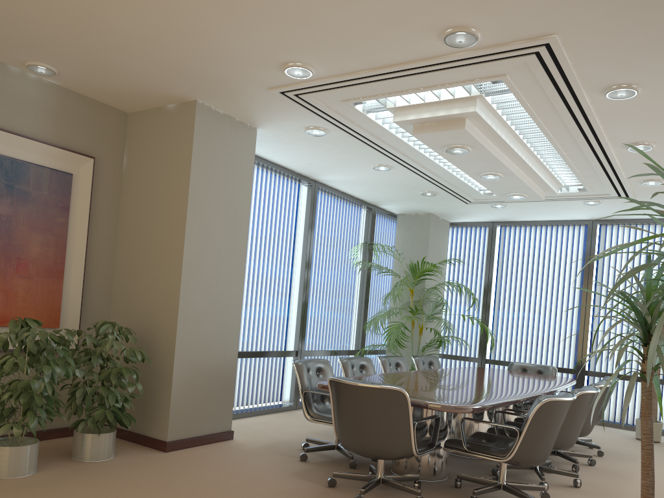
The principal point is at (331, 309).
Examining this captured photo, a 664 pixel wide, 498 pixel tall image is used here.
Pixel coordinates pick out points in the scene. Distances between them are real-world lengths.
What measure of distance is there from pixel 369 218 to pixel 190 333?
456 centimetres

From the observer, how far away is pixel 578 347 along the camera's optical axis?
860 centimetres

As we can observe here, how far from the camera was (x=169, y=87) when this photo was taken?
15.4 ft

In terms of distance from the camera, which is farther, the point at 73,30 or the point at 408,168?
the point at 408,168

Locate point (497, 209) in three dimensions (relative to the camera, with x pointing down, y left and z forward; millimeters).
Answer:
(-1479, -2433, 8397)

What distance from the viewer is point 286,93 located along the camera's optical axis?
4.58m

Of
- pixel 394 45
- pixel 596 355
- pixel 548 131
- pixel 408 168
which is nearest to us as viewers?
pixel 394 45

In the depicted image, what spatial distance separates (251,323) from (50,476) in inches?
125

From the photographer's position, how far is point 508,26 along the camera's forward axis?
331cm

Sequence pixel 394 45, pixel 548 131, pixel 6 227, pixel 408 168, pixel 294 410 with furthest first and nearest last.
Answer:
pixel 294 410
pixel 408 168
pixel 548 131
pixel 6 227
pixel 394 45

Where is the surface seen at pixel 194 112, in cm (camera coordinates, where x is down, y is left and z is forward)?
(-170, 118, 493)

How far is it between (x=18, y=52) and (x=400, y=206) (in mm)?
5682

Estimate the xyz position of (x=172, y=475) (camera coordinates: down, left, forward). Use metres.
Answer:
(1.23, 1.19, 4.25)

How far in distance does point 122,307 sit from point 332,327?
3660 mm

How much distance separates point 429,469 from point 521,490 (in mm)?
759

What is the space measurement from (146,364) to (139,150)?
1981 millimetres

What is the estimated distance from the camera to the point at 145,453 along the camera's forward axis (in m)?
4.80

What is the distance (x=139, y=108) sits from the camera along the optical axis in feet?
17.3

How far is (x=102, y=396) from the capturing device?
4.47m

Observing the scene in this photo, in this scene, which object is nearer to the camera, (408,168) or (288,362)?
(408,168)

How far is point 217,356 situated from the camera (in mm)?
5341

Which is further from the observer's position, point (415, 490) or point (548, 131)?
point (548, 131)

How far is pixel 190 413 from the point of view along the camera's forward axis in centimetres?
510
